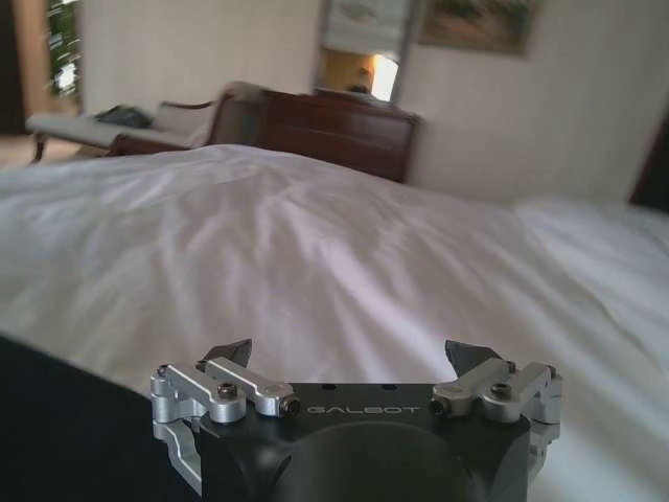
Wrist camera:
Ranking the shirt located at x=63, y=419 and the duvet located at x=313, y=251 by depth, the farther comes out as the duvet.
